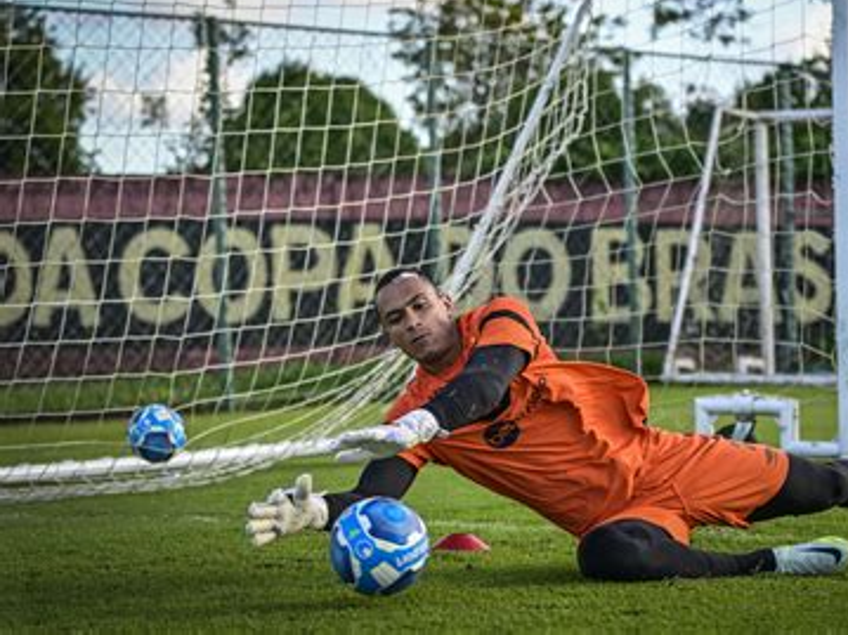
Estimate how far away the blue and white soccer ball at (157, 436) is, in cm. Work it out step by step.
Edge pixels: (127, 434), (186, 434)
Physical size ~ 24.0 cm
Size in the image = 186 - 127 = 59 px
Focal length ~ 1740 px
Depth = focal length * physical size / size in the image = 1740 * 24.0 / 59 = 707.8 cm
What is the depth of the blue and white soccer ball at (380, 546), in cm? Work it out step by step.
Edge pixels: (329, 546), (431, 546)
Physical size ~ 26.0 cm
Size in the image = 431 - 329 = 102 px
Depth = focal length * physical size / size in the image = 1740 * 26.0 / 102 = 443.5 cm
